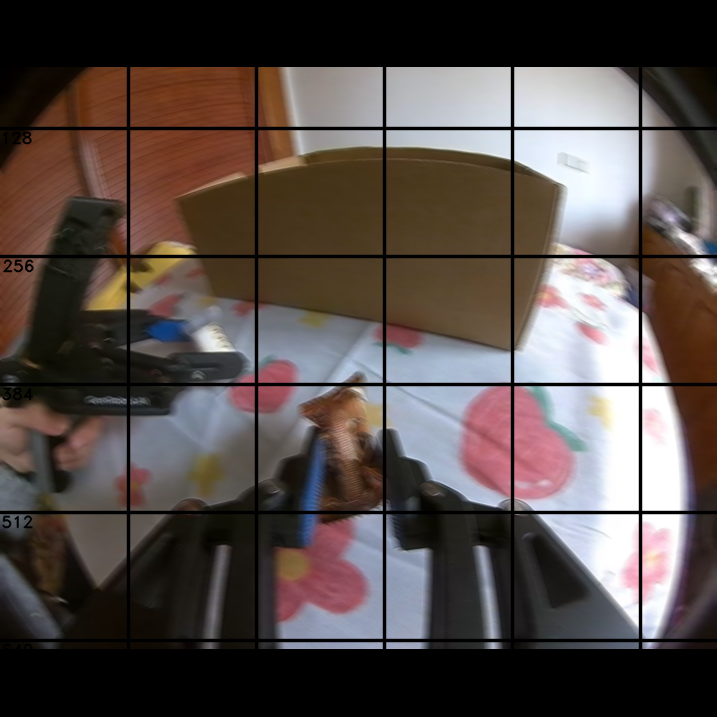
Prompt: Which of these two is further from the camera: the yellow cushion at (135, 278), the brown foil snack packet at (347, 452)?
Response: I think the yellow cushion.

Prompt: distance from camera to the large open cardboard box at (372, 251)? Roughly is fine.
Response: I'd estimate 163 mm.

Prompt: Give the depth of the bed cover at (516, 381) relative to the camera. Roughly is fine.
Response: Maybe 157 mm.

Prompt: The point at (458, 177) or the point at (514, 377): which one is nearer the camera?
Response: The closer one is the point at (458, 177).

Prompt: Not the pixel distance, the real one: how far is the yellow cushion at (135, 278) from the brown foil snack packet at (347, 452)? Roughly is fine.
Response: About 705 mm.

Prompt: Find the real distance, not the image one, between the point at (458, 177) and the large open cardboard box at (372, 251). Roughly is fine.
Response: roughly 72 mm

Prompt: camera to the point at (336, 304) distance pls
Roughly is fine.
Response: Estimated at 211 mm.

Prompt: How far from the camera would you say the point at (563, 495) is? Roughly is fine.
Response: Roughly 100 mm from the viewpoint.

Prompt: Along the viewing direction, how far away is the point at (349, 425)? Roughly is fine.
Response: Looks like 110 mm.

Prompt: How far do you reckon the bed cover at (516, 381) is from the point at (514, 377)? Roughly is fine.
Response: About 3 mm.

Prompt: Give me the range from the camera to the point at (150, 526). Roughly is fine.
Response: It's 108 mm away.

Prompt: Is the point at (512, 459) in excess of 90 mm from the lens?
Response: yes

